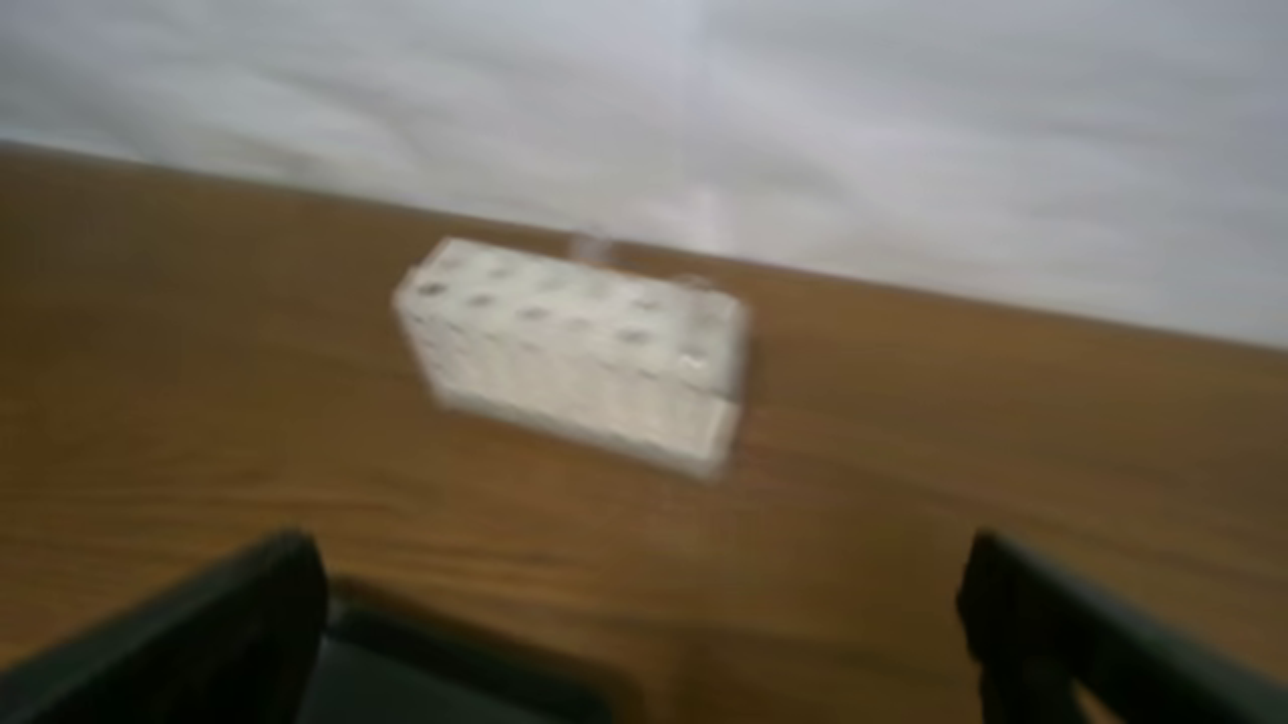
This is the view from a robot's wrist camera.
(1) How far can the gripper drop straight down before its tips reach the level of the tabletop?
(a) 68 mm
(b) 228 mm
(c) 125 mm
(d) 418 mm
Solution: b
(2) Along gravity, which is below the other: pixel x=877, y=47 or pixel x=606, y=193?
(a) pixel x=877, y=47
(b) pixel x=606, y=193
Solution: b
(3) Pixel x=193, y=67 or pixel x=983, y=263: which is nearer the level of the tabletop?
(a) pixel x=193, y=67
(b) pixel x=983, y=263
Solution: b
